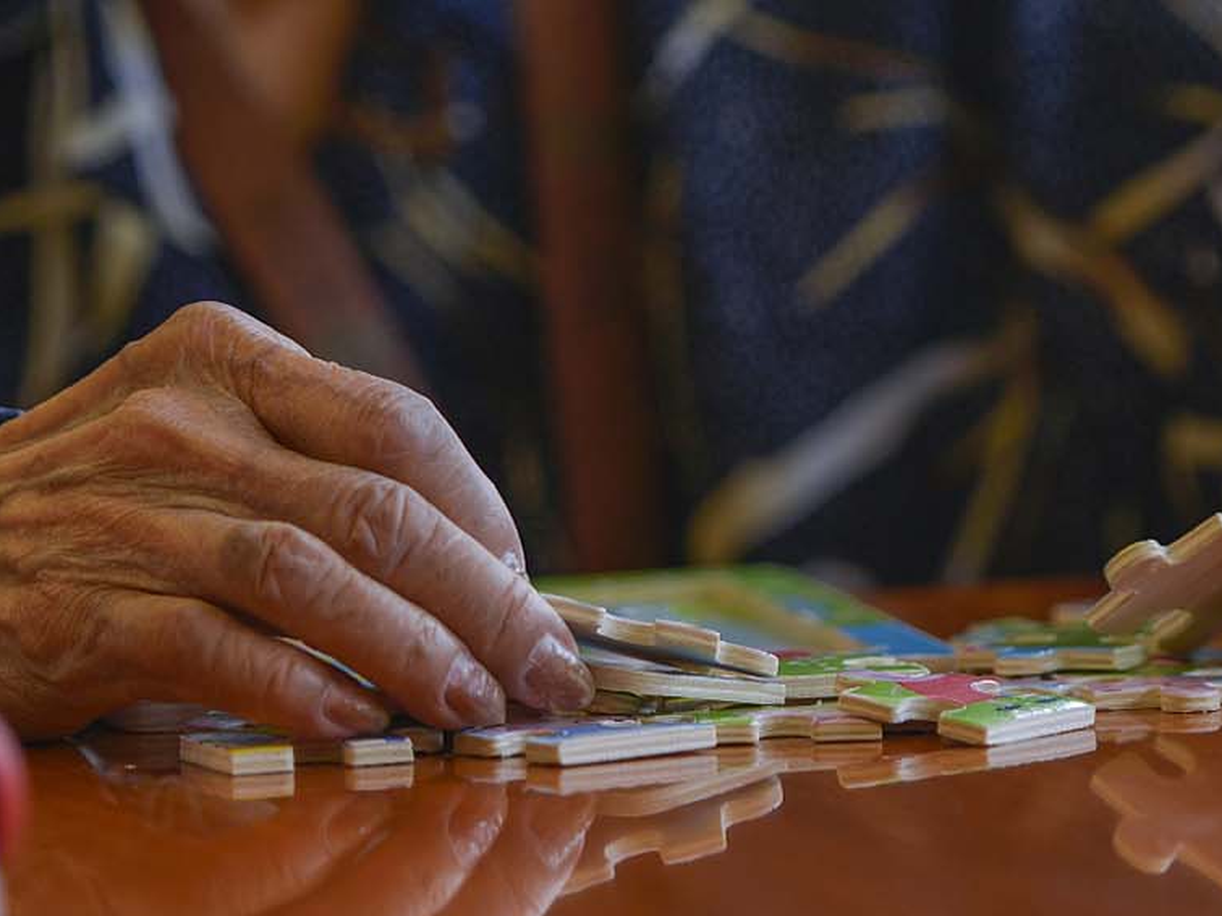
Prompt: How far from the camera would you say the puzzle piece held in fingers at (662, 640) is, in centimetres?
Response: Approx. 89.3cm

Prompt: What's the as-the-crow-flies distance from the surface at (403, 591) to the puzzle piece held in fingers at (662, 640), in centimetres?
Response: Approx. 6.7cm

Prompt: Report the depth value at the surface at (23, 585). Report lengths in centimetres.
Response: Approx. 88.6cm

Prompt: What's the depth of the surface at (403, 591) in this frame, in centimetres?
Response: Approx. 85.7cm

